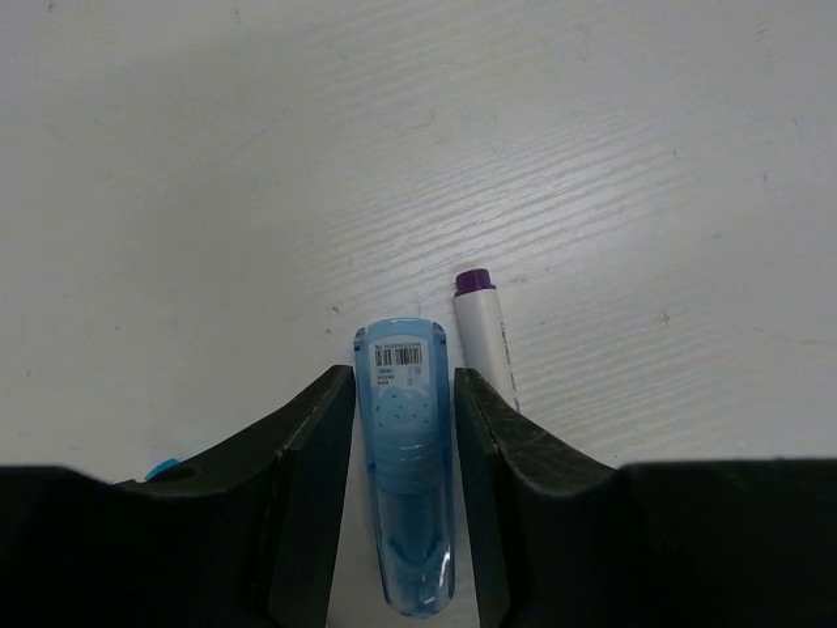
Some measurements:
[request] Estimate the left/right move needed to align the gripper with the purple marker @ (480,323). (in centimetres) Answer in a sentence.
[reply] The lateral shift required before the jaws line up with the purple marker @ (480,323) is 2.3 cm to the right.
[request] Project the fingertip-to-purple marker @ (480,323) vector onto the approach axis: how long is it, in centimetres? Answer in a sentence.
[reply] The fingertips would draw level with the purple marker @ (480,323) after a forward move of 1.5 cm.
